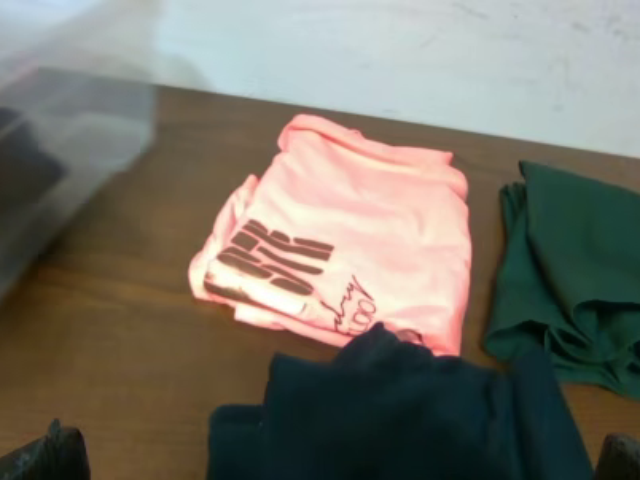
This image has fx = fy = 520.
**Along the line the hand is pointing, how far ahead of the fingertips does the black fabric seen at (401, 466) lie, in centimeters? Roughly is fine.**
Something like 11cm.

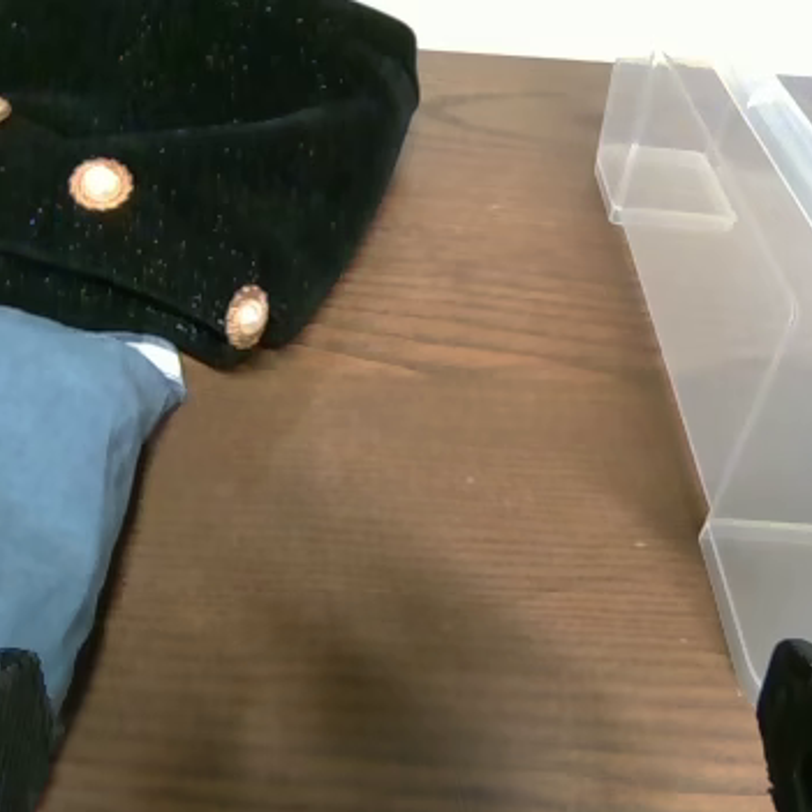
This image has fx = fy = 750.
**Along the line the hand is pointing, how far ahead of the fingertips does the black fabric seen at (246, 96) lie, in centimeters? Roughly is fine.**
Something like 33cm.

